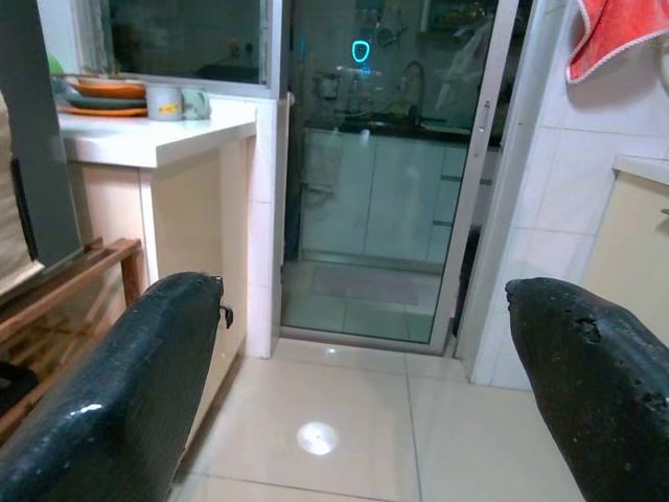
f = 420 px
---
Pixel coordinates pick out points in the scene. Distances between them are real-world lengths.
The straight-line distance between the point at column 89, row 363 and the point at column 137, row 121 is 96 centimetres.
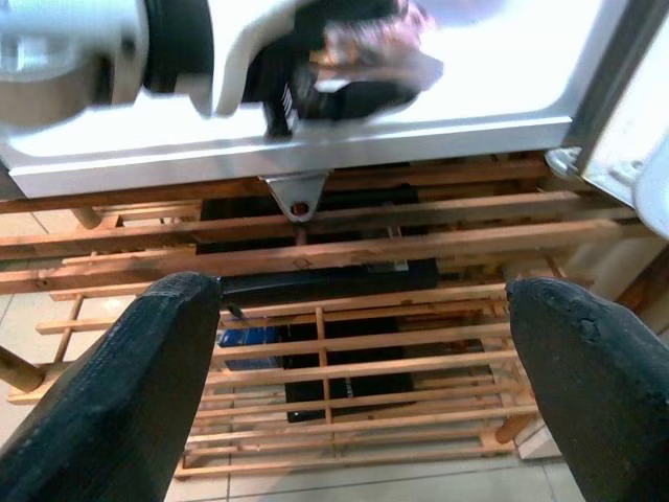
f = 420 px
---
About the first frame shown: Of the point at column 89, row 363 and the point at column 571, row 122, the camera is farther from the point at column 571, row 122.
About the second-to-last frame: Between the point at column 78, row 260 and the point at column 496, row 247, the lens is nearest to the point at column 78, row 260.
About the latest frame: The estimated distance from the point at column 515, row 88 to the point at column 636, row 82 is 7 centimetres.
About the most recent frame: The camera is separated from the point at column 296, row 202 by 27 centimetres.
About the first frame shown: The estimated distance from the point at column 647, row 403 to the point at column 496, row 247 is 119 centimetres.
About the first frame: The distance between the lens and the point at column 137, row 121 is 89 centimetres.
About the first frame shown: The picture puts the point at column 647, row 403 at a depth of 6 centimetres.
